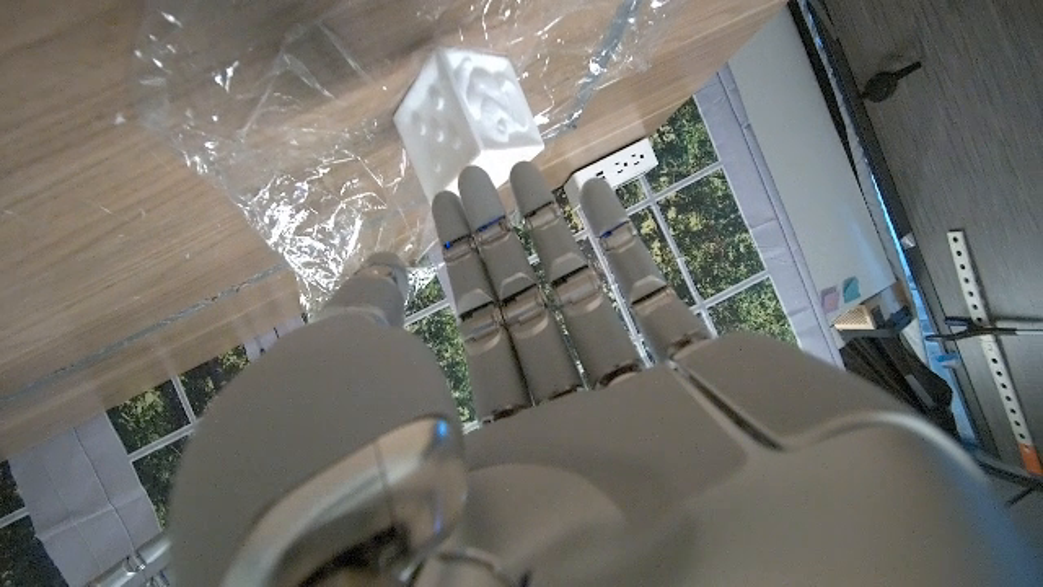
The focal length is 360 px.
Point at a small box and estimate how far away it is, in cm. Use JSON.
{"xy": [465, 124], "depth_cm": 17.8}
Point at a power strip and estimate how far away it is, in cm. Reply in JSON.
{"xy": [631, 162], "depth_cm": 58.2}
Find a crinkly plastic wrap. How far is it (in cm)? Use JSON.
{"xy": [272, 79], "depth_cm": 14.6}
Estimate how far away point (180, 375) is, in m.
0.591
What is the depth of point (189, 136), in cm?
15.3
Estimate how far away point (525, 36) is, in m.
0.199
